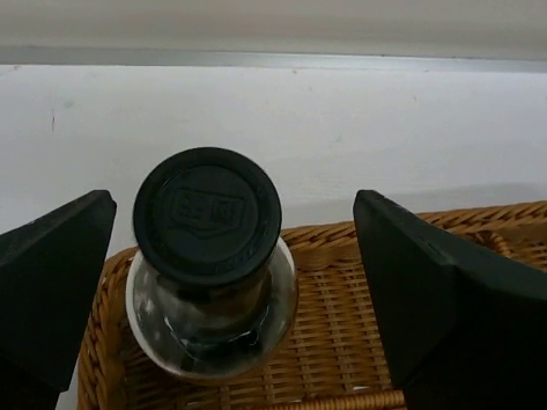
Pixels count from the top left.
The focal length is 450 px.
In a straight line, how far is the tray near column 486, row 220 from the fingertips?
9.2 inches
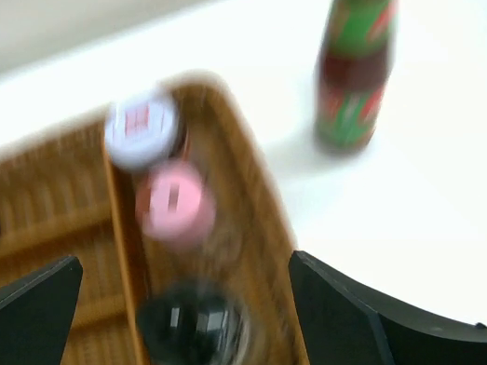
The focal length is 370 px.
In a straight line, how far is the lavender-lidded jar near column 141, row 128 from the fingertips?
6.6 inches
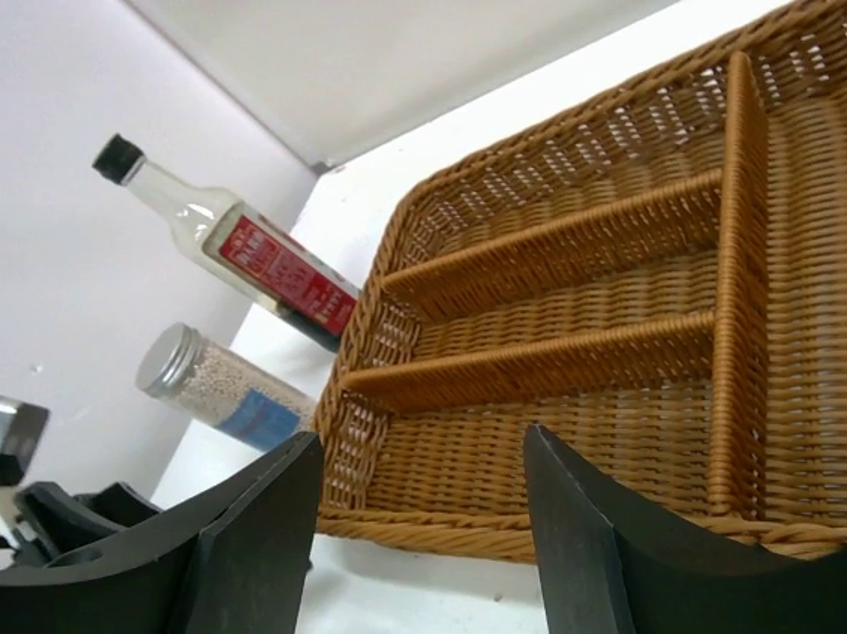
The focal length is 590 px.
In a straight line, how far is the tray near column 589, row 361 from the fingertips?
6.8 inches
